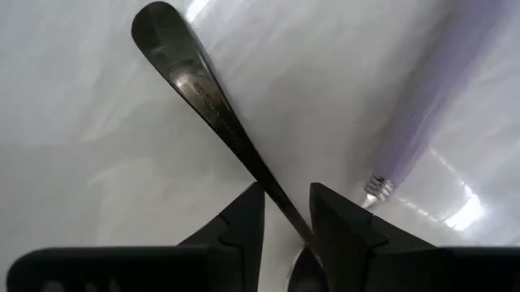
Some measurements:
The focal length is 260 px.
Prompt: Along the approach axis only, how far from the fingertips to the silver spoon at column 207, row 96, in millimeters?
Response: 13 millimeters.

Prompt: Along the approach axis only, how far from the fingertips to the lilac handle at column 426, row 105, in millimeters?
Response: 41 millimeters.

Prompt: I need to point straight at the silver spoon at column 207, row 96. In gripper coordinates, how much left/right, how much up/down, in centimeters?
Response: Left 3.3 centimeters and up 3.8 centimeters.

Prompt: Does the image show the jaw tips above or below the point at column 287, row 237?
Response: Above.

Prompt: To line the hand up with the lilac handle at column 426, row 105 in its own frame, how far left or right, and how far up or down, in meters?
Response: Right 0.077 meters and up 0.030 meters.

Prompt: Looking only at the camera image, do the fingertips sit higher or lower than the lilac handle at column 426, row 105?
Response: Lower.

